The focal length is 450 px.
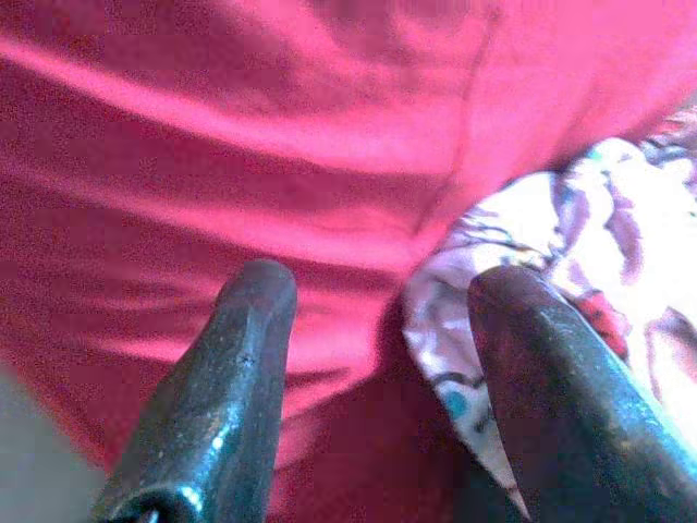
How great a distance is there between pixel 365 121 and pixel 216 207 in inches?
3.09

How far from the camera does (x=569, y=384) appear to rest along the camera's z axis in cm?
6.2

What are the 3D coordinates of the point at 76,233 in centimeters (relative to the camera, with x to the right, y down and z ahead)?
(-10.4, -1.1, 16.8)

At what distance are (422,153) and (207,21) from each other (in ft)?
0.470

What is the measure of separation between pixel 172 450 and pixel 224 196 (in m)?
0.145

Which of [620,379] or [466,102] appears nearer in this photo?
[620,379]

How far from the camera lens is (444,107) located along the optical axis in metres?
0.235

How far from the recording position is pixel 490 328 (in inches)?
3.60

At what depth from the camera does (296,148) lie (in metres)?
0.189

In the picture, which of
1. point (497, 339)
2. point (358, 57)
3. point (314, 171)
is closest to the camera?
point (497, 339)

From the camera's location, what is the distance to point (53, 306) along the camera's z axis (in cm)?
19.3

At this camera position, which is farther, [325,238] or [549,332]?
[325,238]

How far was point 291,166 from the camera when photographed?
19.4cm

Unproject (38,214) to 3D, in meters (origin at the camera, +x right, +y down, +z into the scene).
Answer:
(-0.111, -0.017, 0.158)

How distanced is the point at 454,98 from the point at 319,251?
112 millimetres

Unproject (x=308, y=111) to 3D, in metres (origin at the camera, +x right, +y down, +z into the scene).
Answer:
(-0.015, -0.062, 0.180)

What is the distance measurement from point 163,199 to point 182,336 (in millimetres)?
94

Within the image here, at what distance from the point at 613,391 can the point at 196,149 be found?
0.152 metres

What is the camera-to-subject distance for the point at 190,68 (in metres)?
0.144

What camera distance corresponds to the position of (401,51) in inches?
7.37

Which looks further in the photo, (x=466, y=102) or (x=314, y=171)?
(x=466, y=102)

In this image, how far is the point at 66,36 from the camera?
0.123 metres

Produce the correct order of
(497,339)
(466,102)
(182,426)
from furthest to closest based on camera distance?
(466,102) > (497,339) > (182,426)
